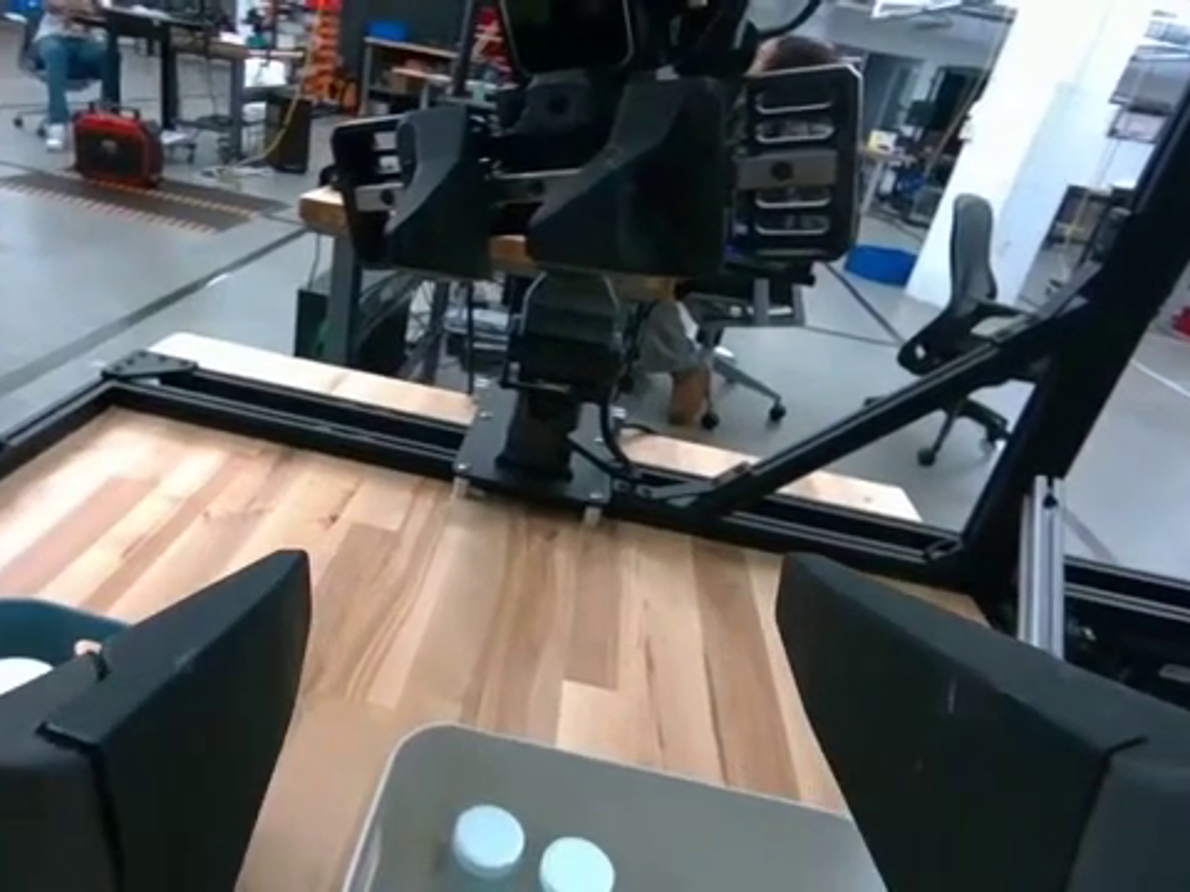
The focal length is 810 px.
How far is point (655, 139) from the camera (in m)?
0.234
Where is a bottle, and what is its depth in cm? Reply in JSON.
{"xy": [487, 833], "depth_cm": 29.9}
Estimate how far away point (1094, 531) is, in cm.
276.1
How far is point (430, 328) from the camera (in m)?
2.763
